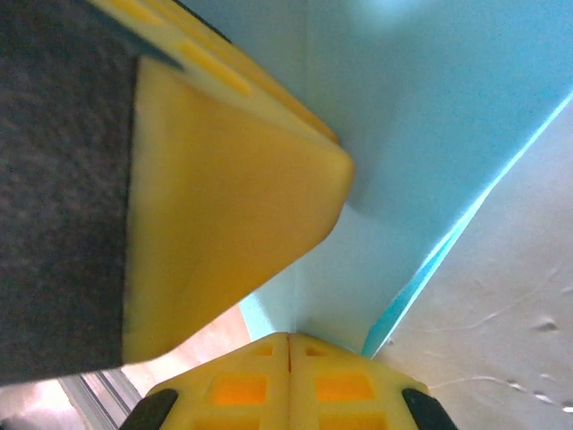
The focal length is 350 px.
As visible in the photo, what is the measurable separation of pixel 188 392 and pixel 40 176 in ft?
0.157

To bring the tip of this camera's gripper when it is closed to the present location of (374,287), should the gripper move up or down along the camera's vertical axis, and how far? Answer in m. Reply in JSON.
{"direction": "up", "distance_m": 0.021}

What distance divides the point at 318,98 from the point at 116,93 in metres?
0.049

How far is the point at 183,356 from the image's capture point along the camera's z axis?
13.4 centimetres

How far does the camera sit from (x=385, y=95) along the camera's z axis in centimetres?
6.3

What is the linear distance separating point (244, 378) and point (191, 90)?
0.058m

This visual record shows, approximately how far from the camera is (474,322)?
64 millimetres

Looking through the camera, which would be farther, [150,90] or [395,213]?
[395,213]

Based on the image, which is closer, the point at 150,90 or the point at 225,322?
the point at 150,90

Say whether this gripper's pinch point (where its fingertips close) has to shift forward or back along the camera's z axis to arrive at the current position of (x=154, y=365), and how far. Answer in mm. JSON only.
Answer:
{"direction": "forward", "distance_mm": 59}

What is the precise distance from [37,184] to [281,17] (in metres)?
0.060

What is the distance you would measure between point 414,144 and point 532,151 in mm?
17

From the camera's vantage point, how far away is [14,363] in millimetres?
38

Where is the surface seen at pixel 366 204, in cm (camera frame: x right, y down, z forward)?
(1.6, -0.3, 7.1)

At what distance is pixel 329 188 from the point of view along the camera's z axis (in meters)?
0.054

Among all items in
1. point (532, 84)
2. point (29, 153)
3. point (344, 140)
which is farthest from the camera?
point (344, 140)

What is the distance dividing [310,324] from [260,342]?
13 mm

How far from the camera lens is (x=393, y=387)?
0.064 metres

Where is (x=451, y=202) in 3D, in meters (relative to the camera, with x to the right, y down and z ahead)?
(0.029, -0.003, 0.061)

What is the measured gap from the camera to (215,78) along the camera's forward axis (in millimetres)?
41

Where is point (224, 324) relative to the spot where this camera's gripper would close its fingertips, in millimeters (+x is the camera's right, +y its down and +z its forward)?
(-21, -1, 19)

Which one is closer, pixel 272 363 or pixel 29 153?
pixel 29 153

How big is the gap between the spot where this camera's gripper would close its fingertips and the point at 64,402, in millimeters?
245

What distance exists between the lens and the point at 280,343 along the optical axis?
83mm

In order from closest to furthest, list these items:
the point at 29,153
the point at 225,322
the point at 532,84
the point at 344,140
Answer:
1. the point at 29,153
2. the point at 532,84
3. the point at 344,140
4. the point at 225,322

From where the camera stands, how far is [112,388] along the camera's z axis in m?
0.196

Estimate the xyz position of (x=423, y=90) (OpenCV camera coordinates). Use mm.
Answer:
(23, -22, 59)
